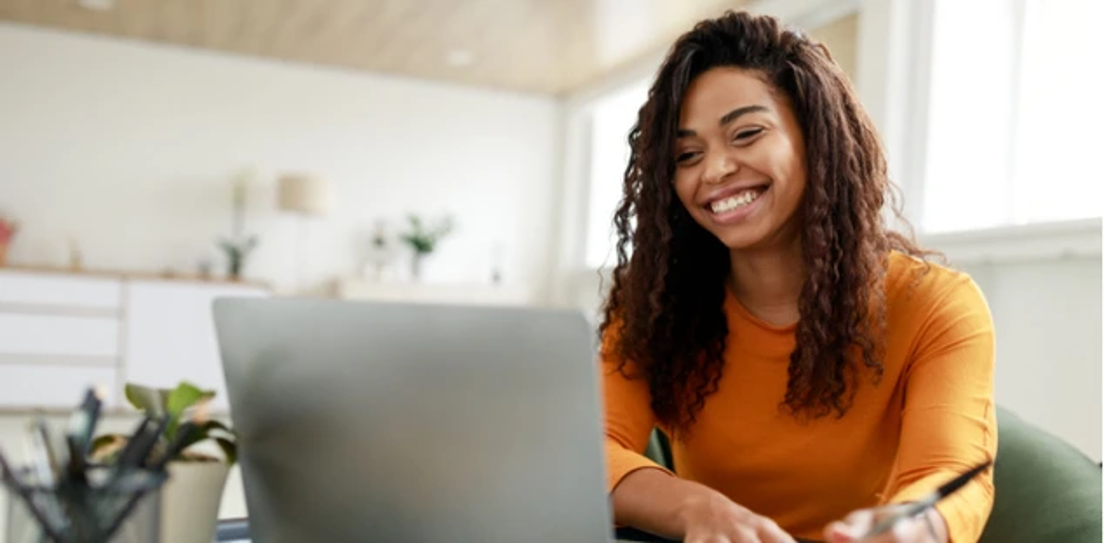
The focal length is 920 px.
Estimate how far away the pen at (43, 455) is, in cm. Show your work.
Edge pixels: (34, 420), (52, 484)
Physical size across the line of sight: about 4.9 cm
Apparent size = sqrt((52 - 34)^2 + (484 - 420)^2) = 66 px
Depth = focal length * physical size / apparent size = 920 * 4.9 / 66 = 68.3 cm
